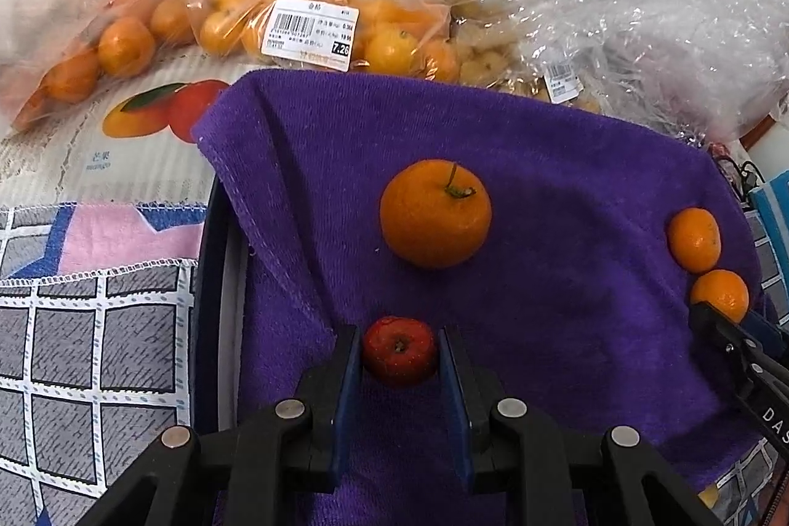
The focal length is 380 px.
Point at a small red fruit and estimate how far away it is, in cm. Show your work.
Position in the image: (399, 349)
Edges: (400, 317), (400, 386)
Span in the image = 386 − 317 = 69 px
Physical span ≈ 2.1 cm
Distance from the camera = focal length × physical span ÷ span in the image = 380 × 2.1 ÷ 69 = 11.6 cm
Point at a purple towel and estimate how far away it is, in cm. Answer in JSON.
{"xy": [559, 195], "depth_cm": 19.3}
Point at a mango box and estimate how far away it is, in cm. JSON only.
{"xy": [97, 146], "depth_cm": 15.1}
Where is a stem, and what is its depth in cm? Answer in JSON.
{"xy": [460, 192], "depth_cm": 13.4}
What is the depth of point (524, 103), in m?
0.179
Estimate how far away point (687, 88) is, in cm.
19.9
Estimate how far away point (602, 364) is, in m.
0.154
